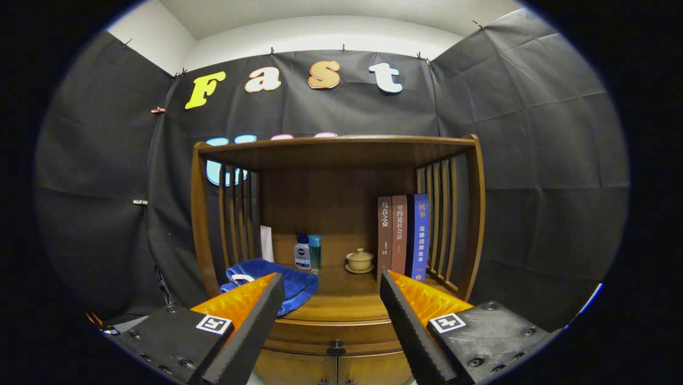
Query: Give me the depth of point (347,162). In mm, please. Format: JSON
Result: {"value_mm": 521}
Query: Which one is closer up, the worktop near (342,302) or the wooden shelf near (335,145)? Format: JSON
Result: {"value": "wooden shelf"}
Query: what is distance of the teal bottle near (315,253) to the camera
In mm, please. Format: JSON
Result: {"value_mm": 563}
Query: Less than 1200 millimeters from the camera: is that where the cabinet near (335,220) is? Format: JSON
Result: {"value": true}
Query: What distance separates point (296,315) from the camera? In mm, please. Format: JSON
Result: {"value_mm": 330}
